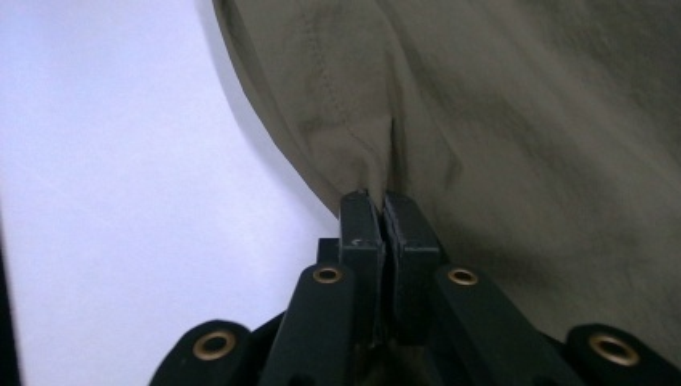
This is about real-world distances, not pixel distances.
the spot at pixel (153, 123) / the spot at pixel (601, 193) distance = 16 cm
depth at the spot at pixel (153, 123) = 13 cm
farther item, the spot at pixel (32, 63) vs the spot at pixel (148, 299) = The spot at pixel (32, 63)
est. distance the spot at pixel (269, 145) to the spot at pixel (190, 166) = 3 cm
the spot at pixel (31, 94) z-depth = 14 cm
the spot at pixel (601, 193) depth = 11 cm
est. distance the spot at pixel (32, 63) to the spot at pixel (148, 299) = 12 cm
